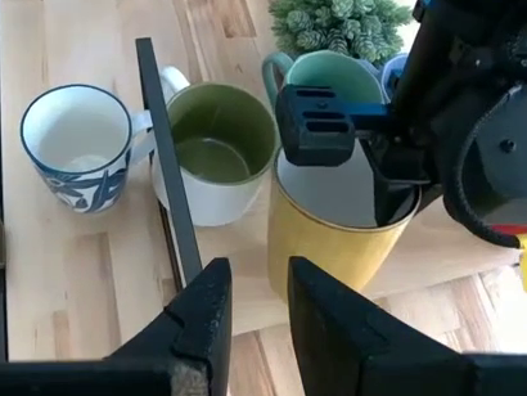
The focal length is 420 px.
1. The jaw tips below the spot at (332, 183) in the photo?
yes
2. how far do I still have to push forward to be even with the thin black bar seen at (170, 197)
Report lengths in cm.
13.7
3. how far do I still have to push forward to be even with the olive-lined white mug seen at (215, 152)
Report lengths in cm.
30.6
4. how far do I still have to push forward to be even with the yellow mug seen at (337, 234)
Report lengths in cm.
13.0
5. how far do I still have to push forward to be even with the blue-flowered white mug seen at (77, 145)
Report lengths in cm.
29.5
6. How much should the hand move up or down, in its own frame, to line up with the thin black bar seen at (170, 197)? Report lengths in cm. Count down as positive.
2.7
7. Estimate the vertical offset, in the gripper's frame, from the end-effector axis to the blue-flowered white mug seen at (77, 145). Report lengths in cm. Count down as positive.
3.1
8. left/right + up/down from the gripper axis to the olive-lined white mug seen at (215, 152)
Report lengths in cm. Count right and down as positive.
-1.9, 4.0
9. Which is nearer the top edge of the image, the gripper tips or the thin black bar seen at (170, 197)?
the thin black bar seen at (170, 197)
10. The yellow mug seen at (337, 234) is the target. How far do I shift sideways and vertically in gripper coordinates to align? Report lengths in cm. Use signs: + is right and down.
5.7, 4.8
